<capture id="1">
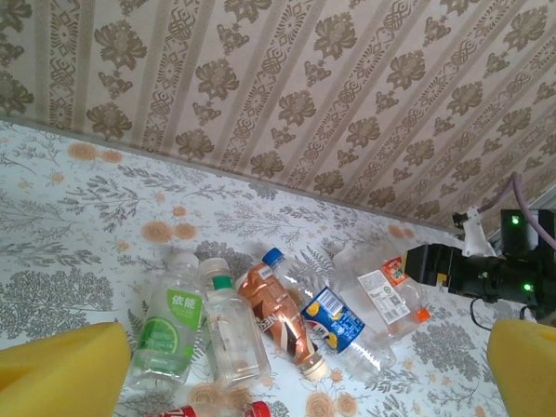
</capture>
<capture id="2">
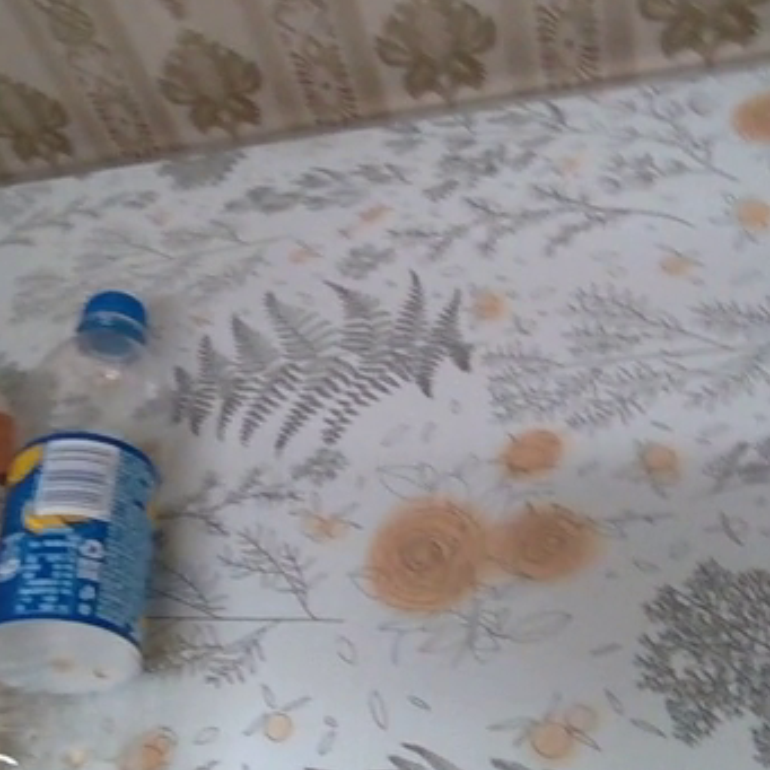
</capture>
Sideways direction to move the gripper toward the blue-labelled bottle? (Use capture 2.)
left

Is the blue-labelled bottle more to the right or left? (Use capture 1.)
right

